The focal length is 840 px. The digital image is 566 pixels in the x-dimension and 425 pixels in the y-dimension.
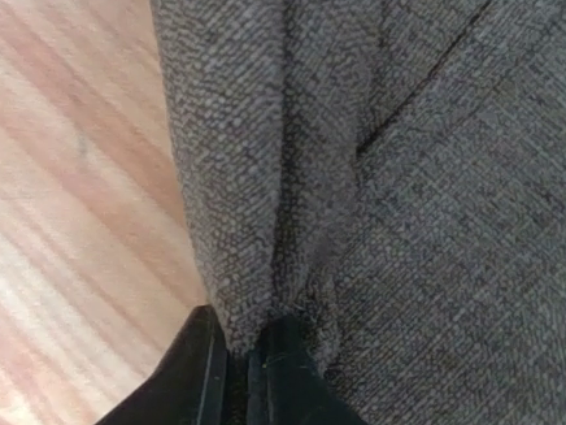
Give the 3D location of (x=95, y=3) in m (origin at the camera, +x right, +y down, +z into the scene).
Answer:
(-0.029, -0.032, 0.128)

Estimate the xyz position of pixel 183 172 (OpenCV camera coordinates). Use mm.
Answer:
(-16, -6, 131)

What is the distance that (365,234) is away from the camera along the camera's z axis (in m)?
0.14

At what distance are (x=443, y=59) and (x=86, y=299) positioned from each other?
74mm

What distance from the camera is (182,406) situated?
9.6cm

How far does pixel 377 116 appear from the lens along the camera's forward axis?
0.14 meters

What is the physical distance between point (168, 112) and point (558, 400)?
0.290 feet

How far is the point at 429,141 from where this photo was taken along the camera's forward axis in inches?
5.43

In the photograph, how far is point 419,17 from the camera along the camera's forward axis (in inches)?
5.14

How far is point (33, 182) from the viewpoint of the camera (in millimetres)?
139

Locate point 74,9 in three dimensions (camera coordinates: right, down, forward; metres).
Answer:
(-0.032, -0.031, 0.128)

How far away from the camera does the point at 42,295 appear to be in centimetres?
14.8

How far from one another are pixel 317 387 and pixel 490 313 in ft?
0.19

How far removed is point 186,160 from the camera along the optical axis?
12.9cm

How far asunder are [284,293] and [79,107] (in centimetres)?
4.5

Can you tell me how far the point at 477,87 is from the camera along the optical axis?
0.443 feet

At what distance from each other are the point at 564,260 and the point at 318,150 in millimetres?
49

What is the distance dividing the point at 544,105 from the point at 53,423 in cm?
10.7
